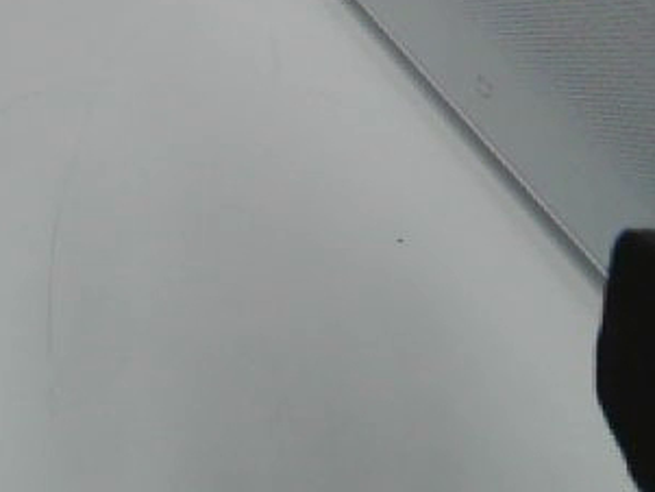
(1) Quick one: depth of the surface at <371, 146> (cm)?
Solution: 45.7 cm
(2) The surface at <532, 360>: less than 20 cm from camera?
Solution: no
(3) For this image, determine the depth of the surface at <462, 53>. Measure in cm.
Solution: 44.0 cm
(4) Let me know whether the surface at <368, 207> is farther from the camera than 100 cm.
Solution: no
